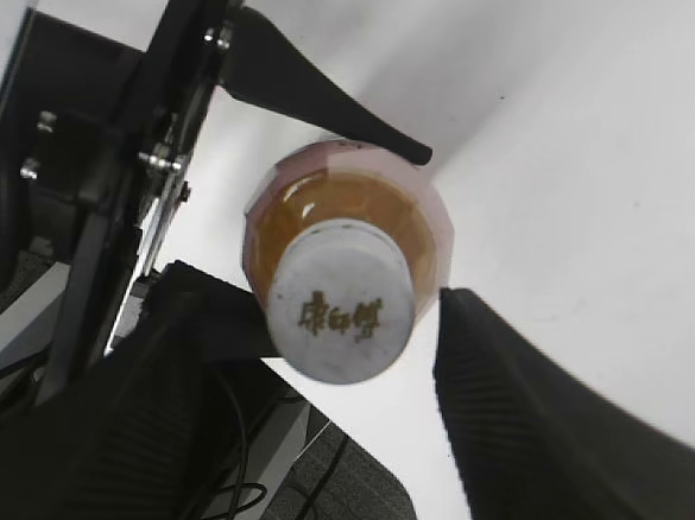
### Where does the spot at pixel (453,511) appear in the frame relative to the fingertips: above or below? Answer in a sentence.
In the frame, the spot at pixel (453,511) is below the fingertips.

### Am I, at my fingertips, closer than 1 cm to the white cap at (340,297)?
nope

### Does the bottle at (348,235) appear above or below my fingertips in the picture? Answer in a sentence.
The bottle at (348,235) appears above the fingertips in the picture.

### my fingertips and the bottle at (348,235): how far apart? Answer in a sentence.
The bottle at (348,235) is located 0.025 m from the end effector's fingertips.

